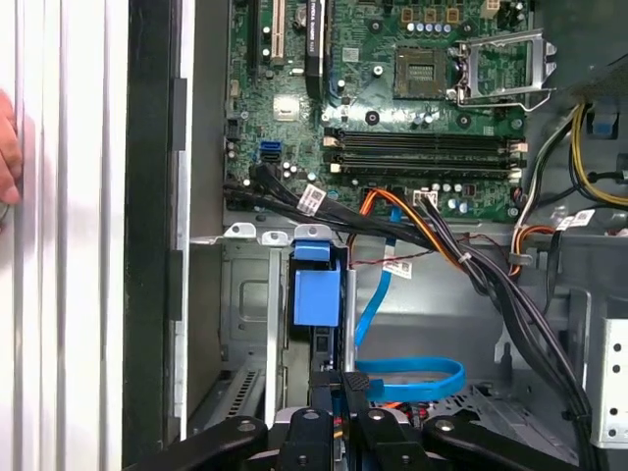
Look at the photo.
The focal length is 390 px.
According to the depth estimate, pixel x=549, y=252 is 0.27m from the camera.
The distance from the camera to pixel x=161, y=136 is 0.17m.
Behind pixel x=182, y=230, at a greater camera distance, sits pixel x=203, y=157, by 0.09m.
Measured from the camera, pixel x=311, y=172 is 0.32m away.
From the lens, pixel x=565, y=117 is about 0.32m away.
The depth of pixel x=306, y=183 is 0.32m.
